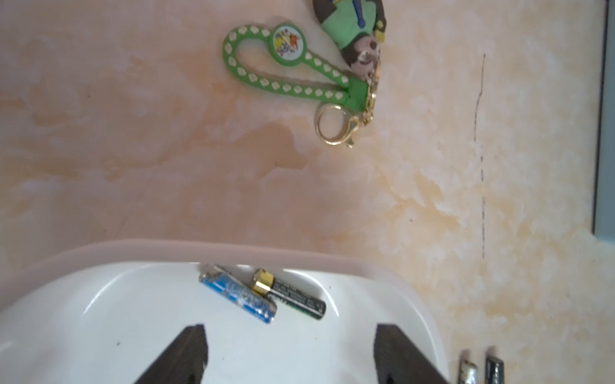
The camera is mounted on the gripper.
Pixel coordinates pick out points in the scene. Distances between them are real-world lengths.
Distance (the spot at (184, 165), the spot at (570, 320)) = 33.0 cm
Distance (the spot at (534, 136), the spot at (100, 111)) = 31.2 cm
Distance (the spot at (566, 251), the spot at (281, 105)) = 27.3 cm
the spot at (100, 111) depth (from camera) = 12.6 cm
the spot at (358, 167) camera range = 18.1 cm
nearer of the spot at (281, 105) and the spot at (534, 136) = The spot at (281, 105)
